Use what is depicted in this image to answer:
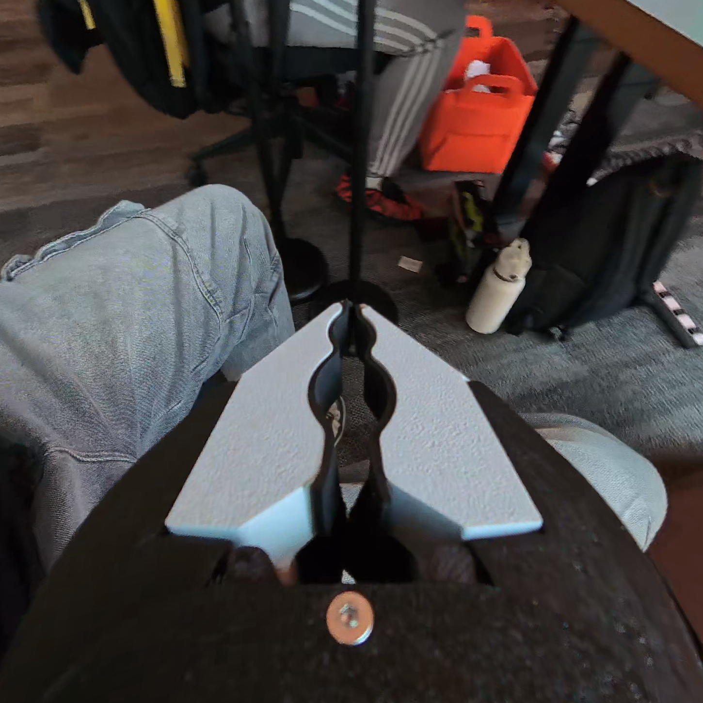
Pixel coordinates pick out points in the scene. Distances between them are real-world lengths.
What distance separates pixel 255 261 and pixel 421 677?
0.418 meters

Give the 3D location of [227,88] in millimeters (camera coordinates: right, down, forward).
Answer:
(-294, -632, 933)

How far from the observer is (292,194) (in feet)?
4.321

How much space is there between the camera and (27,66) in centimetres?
168.7

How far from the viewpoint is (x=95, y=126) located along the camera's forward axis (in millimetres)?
1484

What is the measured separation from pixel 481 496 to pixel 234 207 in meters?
0.409

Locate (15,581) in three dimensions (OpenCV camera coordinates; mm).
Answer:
(-177, 121, 211)

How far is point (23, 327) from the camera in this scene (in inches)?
11.49

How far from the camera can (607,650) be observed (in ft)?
0.159

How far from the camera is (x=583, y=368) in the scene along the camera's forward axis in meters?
1.000

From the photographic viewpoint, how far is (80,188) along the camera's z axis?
51.54 inches

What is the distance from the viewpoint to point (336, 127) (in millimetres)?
1283

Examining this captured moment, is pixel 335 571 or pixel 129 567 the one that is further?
pixel 335 571

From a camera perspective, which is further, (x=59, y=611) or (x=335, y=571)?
(x=335, y=571)

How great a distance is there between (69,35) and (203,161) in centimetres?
54.8

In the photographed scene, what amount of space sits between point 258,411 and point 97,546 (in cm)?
3.6

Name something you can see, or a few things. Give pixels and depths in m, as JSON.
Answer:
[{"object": "black backpack", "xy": [606, 246], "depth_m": 0.824}, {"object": "white bottle", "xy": [498, 288], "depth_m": 0.898}, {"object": "orange bag", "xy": [475, 119], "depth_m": 1.219}]
